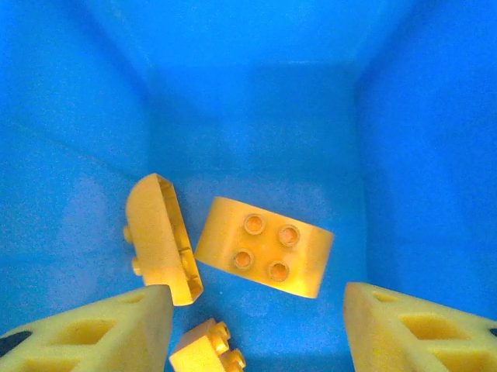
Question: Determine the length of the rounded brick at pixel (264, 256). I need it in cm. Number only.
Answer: 5.9

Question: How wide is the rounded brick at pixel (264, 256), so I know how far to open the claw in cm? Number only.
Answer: 3.1

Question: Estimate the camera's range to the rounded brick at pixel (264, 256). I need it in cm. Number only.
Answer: 13.5

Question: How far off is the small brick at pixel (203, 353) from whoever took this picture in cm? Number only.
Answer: 13.4

